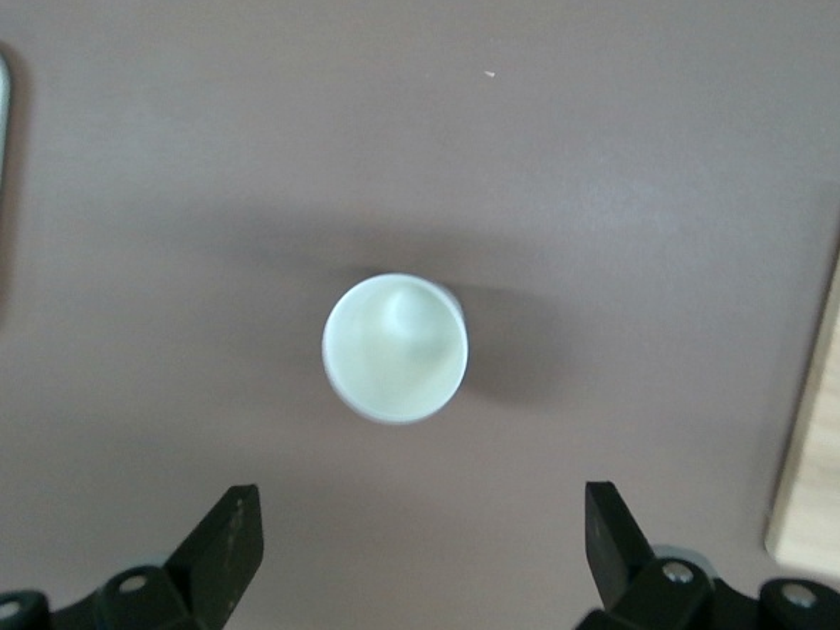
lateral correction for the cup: 29 mm to the left
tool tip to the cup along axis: 191 mm
